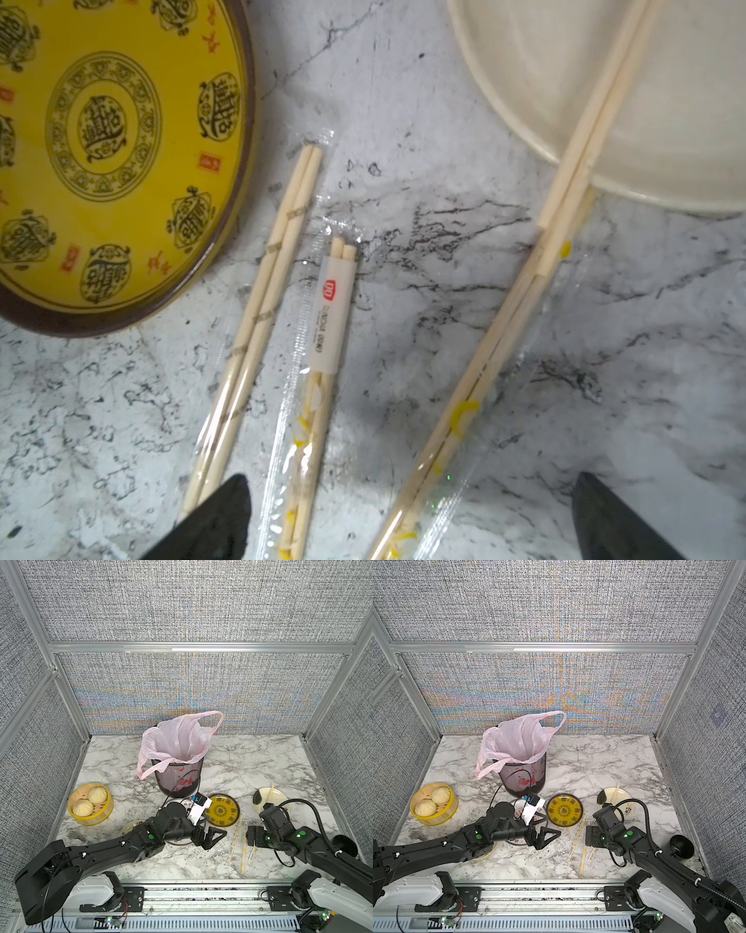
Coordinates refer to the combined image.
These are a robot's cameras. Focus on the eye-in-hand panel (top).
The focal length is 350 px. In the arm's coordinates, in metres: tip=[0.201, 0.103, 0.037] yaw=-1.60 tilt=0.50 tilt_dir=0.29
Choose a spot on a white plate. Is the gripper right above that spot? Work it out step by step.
White plate: pixel (734, 135)
Going straight down, the gripper lands at: (427, 457)
Gap right in the picture ≈ 0.092 m
Gap up in the picture ≈ 0.099 m
Picture right, in the arm's axes = (cos(yaw), sin(yaw)) = (cos(-1.60), sin(-1.60)) = (-0.029, -1.000)
Picture up, in the arm's axes = (-sin(yaw), cos(yaw)) = (1.000, -0.029)
Move = gap right × picture right + gap up × picture up = 0.092 × (-0.029, -1.000) + 0.099 × (1.000, -0.029) = (0.096, -0.095) m
New position = tip + move = (0.201, 0.103) + (0.096, -0.095) = (0.297, 0.008) m
Distance to move = √(0.096² + (-0.095)²) = 0.135 m
Lined up (within 0.02 m)? 0.135 ≥ 0.02, so no
